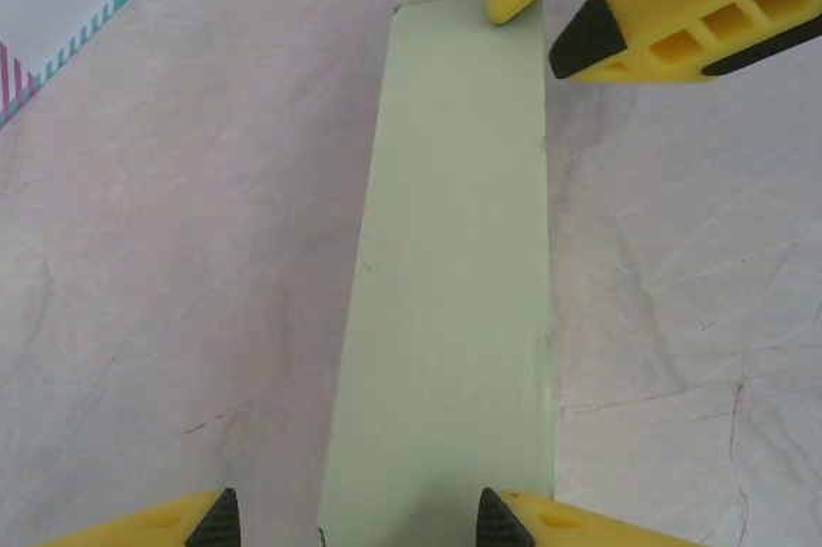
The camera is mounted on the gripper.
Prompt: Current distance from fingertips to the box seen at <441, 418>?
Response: 2.4 cm.

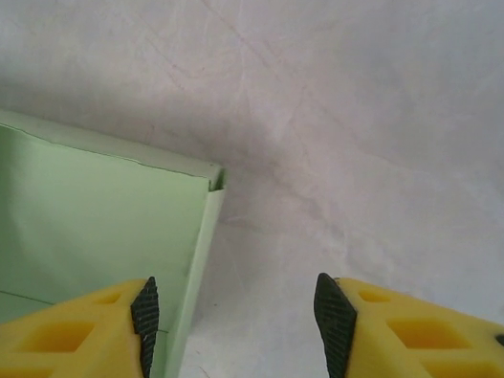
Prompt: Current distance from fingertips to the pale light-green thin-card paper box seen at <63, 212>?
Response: 13.6 cm.

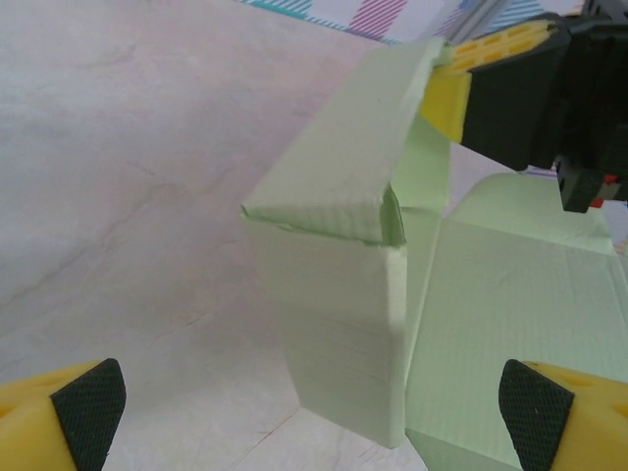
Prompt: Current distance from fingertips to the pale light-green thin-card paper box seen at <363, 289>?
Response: 2.6 cm.

